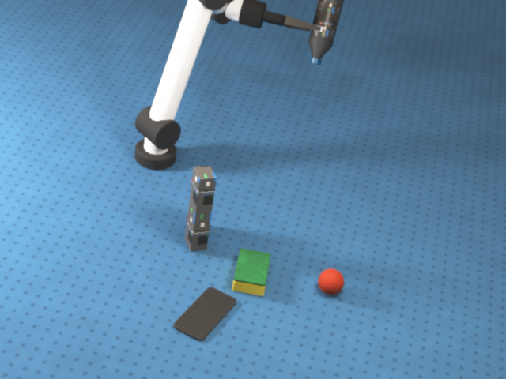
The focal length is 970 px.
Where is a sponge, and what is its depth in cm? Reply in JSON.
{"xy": [251, 272], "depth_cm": 211.3}
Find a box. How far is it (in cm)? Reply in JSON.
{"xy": [200, 208], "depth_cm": 212.2}
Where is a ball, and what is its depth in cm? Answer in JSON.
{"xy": [330, 281], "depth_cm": 210.5}
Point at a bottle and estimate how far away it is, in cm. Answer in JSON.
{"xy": [329, 26], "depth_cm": 258.9}
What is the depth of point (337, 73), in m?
2.941
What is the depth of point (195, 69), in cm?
284.6
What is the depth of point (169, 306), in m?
2.044
